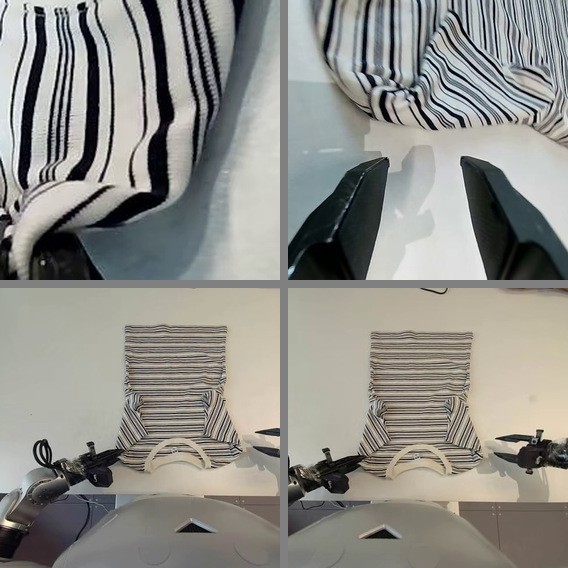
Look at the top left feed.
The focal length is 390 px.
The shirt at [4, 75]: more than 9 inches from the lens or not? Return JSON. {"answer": false}
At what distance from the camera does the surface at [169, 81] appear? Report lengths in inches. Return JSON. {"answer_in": 3.9}
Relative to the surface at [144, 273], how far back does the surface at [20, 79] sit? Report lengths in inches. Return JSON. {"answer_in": 1.3}
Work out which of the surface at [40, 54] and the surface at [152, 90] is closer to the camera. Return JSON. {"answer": "surface at [152, 90]"}
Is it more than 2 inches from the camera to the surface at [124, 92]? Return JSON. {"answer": true}
